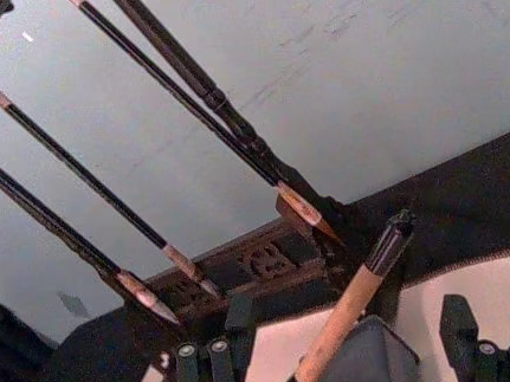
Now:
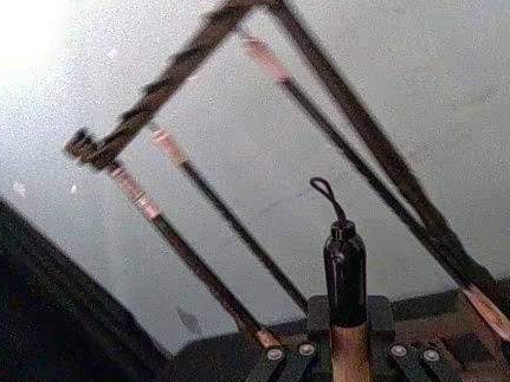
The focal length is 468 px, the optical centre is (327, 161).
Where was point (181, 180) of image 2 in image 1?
[37, 151]
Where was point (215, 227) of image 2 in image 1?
[82, 197]
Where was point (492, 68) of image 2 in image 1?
[307, 5]
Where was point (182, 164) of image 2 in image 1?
[8, 108]
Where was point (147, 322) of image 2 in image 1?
[28, 315]
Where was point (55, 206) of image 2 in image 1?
out of view
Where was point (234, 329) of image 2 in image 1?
[121, 302]
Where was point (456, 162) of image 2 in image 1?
[292, 98]
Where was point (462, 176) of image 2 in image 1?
[300, 111]
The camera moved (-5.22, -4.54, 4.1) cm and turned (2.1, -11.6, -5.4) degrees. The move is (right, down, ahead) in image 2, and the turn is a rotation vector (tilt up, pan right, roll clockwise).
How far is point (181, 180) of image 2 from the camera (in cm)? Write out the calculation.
Match in image 1: (37, 151)
Lens distortion: small
Without the rotation = (37, 151) rotated by (-2.1, 11.6, 5.4) degrees = (156, 148)
Parallax in y = 148 - 180 = -32 px
Pixels from centre = 148 - 161 = -13 px
Depth = (focal length * move down - pixels from centre * move ahead) / parallax = (468 * (-4.54) - (-13) * 4.1) / (-32) = (-2124.72 - (-53.3)) / (-32) = -2071.42 / (-32) = 64.7 cm
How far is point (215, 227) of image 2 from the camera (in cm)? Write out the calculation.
Match in image 1: (82, 197)
Lens distortion: small
Without the rotation = (82, 197) rotated by (-2.1, 11.6, 5.4) degrees = (189, 194)
Parallax in y = 194 - 227 = -33 px
Pixels from centre = 194 - 161 = 33 px
Depth = (focal length * move down - pixels from centre * move ahead) / parallax = (468 * (-4.54) - 33 * 4.1) / (-33) = (-2124.72 - 135.3) / (-33) = -2260.02 / (-33) = 68.5 cm
